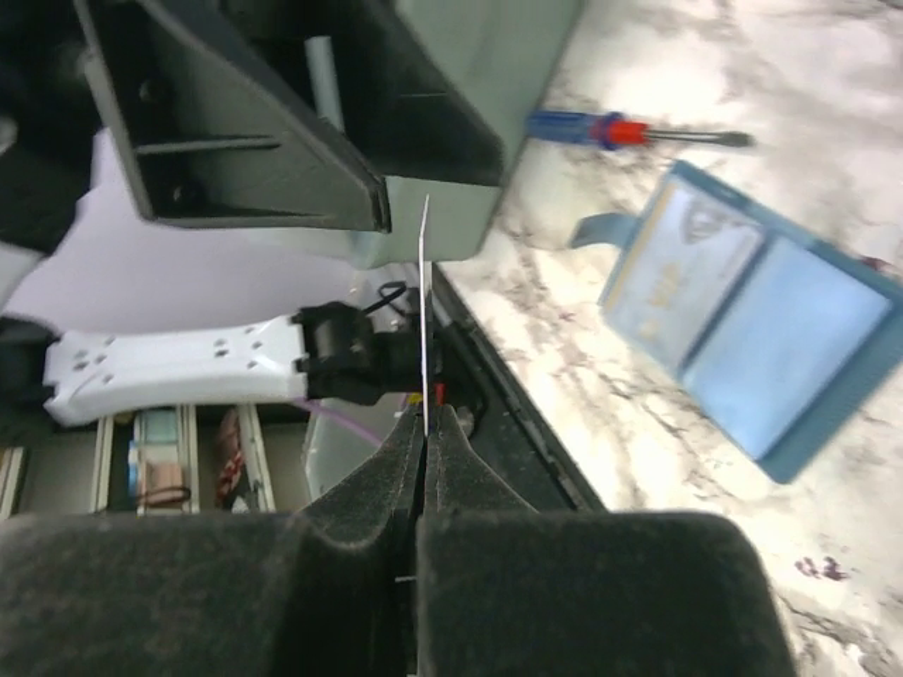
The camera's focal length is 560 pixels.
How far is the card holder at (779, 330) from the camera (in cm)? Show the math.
Real span ≈ 14.7 cm
Edge pixels: (647, 206), (860, 405)
Span in pixels = √((860 - 647)² + (405 - 206)²) = 291 px
Depth = focal length × real span / span in pixels = 560 × 14.7 / 291 = 28.3 cm
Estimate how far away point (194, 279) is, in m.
0.73
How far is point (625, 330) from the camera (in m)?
0.33
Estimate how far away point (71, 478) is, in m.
2.32
